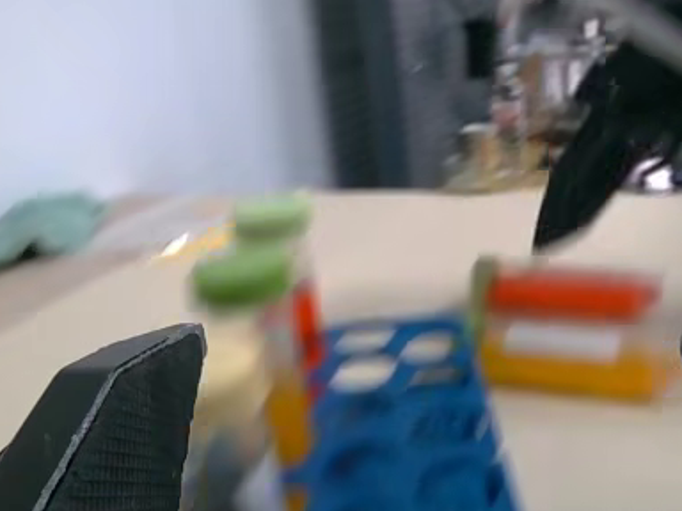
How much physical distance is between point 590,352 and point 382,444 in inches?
5.41

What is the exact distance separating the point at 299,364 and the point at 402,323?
3.98 inches

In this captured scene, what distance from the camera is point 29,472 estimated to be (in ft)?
0.20

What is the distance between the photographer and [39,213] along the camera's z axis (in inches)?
29.06

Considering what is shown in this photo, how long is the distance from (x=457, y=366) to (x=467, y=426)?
47 millimetres

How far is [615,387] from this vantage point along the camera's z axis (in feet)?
1.08

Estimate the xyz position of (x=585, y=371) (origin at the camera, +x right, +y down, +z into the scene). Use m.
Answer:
(0.120, 0.057, 0.334)

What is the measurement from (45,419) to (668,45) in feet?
1.10

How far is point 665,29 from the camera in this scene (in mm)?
325

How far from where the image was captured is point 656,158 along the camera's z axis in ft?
1.14

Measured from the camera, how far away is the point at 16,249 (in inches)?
27.25

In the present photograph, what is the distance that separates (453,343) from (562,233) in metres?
0.10

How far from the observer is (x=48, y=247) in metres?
0.71

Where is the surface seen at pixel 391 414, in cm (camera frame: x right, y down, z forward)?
(2.0, 6.2, 27.0)

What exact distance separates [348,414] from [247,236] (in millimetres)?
84

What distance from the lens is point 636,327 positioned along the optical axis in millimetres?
387

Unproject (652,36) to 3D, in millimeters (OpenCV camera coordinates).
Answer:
(148, -104, 327)

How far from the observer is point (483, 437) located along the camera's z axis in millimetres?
242
